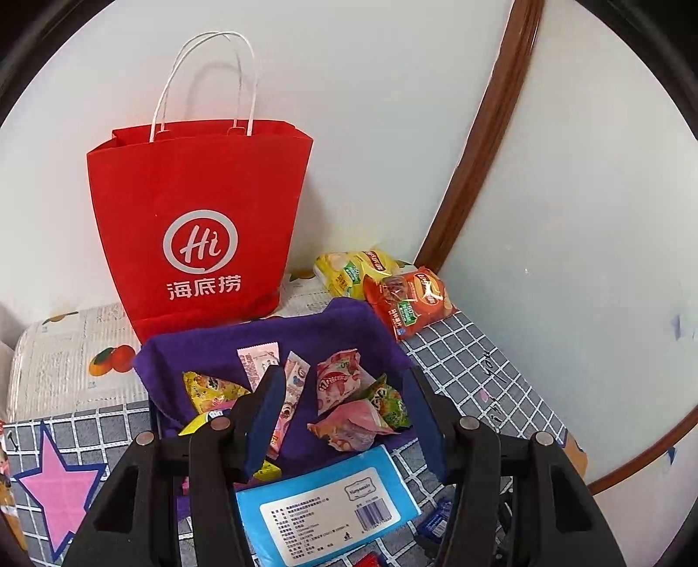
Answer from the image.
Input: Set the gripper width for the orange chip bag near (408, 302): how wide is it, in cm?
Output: Just about 10.2 centimeters.
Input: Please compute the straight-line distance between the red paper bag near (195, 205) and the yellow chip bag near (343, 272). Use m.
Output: The distance is about 0.285 meters.
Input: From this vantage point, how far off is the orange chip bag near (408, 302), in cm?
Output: I'd say 44.5 centimeters.
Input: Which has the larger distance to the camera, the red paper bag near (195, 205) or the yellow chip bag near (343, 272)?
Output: The yellow chip bag is the farther one.
